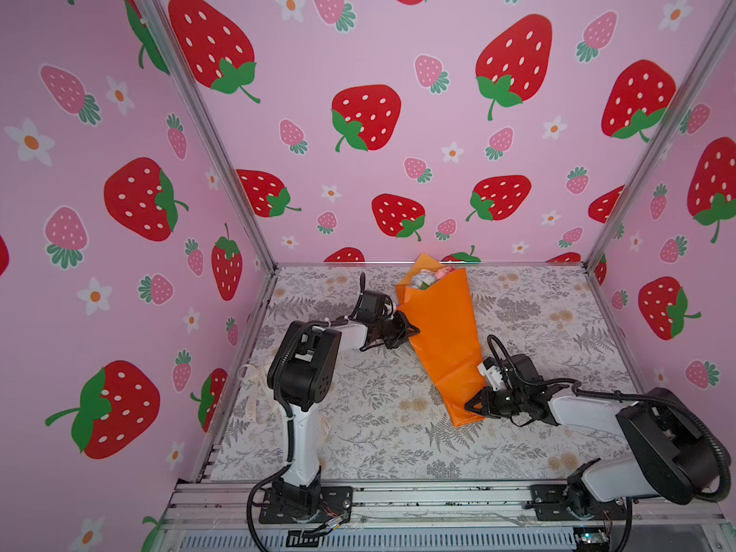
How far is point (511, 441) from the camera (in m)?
0.848
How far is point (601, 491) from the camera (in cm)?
61.6
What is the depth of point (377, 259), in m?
1.267
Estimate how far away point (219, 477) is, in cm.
79.4
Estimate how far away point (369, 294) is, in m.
0.852
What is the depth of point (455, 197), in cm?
107.3
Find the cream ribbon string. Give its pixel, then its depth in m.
(256, 411), 0.863 m
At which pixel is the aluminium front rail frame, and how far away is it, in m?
(206, 514), 0.750 m
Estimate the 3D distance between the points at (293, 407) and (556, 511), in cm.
61.9
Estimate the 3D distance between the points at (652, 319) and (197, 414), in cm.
126.2
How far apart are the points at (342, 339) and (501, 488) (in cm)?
51.7
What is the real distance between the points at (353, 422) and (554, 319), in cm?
69.7
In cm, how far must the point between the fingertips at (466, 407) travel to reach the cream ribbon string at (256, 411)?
54.3
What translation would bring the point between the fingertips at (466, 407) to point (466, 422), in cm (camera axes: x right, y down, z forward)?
-0.2, 3.2, -1.4
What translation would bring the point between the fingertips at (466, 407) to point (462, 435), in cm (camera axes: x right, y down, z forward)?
-1.4, 6.0, -3.0
